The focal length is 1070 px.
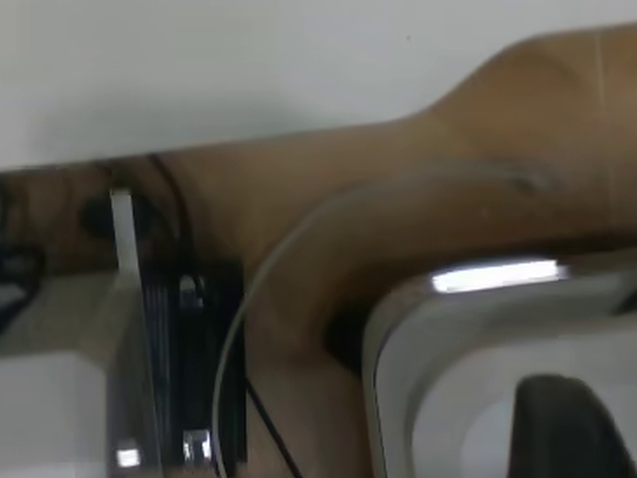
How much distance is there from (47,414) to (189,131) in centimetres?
35.6

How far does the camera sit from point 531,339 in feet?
2.24

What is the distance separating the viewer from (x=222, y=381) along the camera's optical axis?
1068mm

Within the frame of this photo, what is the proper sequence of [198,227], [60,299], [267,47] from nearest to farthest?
[267,47] → [60,299] → [198,227]

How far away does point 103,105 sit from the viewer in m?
0.39

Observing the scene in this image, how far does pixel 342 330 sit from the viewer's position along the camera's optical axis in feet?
3.66

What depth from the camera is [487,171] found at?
113.1 cm

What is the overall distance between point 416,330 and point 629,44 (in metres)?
0.50

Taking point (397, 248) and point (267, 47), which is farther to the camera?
point (397, 248)

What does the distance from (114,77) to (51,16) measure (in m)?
0.03

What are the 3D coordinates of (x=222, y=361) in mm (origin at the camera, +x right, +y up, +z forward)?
(-94, -121, 1048)

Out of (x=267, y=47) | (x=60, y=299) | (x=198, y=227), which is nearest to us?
(x=267, y=47)

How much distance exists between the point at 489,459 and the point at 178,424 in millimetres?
449

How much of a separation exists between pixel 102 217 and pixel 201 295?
0.13 m

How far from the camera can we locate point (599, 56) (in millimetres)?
1138

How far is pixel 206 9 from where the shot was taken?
39.2 centimetres

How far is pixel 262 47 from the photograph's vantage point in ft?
1.30

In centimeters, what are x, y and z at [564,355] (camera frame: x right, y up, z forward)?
(15.2, -7.2, 67.2)

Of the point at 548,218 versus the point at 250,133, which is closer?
the point at 250,133

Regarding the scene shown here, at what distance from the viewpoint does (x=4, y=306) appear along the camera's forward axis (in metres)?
0.97

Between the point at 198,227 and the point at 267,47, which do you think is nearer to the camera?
the point at 267,47

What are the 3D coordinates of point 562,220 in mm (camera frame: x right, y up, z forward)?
(260, 20, 1147)

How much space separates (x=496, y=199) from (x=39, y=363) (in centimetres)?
58.2
